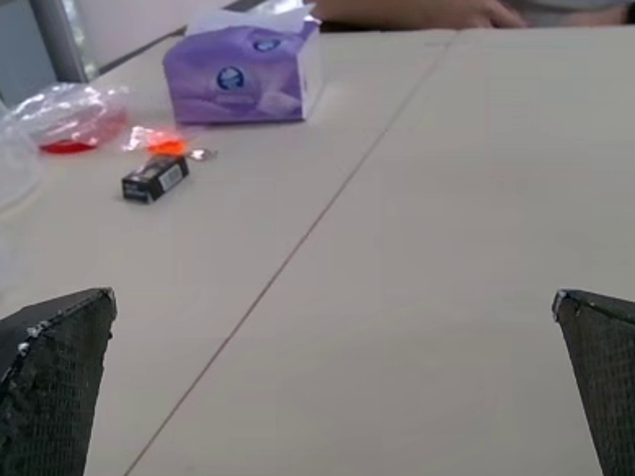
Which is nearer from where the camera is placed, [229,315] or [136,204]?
[229,315]

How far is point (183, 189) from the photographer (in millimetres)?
484

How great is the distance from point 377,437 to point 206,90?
0.366 metres

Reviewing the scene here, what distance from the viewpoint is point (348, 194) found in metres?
0.422

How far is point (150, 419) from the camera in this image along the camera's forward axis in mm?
281

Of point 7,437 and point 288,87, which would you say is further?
point 288,87

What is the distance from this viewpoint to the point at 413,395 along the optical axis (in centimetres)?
26.9

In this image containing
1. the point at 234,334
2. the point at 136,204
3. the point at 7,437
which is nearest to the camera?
the point at 7,437

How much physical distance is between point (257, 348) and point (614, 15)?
71.4 cm

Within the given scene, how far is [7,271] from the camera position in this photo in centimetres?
40.0

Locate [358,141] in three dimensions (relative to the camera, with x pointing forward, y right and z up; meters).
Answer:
(0.492, 0.030, 0.073)

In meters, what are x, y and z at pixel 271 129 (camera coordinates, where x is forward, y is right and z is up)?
(0.544, -0.039, 0.091)

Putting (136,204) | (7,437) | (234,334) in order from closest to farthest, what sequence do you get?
1. (7,437)
2. (234,334)
3. (136,204)

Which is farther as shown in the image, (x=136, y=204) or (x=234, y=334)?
(x=136, y=204)

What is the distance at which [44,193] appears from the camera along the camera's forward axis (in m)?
0.504

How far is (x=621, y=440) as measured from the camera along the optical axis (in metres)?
0.086

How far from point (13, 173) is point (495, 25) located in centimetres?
58.1

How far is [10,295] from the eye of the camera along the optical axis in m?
0.383

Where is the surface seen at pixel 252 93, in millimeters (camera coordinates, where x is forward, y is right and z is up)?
(530, -54, 118)

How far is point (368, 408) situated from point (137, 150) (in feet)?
1.203

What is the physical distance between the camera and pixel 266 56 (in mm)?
509

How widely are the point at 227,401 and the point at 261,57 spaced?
31.0 centimetres

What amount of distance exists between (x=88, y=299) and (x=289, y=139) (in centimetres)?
43.5
